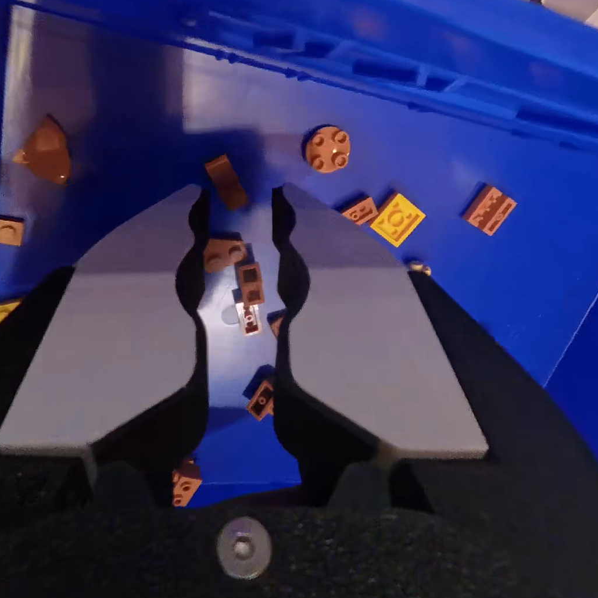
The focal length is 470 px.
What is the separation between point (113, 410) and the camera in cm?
6.8

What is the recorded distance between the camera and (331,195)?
0.555 ft

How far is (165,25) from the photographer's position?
9.7 centimetres

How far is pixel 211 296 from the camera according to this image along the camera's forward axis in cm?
17.6

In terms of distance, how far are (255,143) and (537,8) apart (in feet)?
0.346

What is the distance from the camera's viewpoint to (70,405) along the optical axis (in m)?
0.068

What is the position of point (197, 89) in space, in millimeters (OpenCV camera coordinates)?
(-32, -66, 134)

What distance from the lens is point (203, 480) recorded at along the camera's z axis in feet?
0.747

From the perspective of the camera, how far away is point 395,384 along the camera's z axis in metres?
0.078

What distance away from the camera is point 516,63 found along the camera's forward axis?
6.4cm

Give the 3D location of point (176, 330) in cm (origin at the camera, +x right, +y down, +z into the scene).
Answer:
(-2.2, 0.5, 8.0)

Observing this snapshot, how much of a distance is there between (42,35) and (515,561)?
0.486 feet

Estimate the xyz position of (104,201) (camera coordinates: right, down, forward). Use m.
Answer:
(-0.065, -0.033, 0.143)

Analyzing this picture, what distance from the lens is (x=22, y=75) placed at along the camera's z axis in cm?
11.6
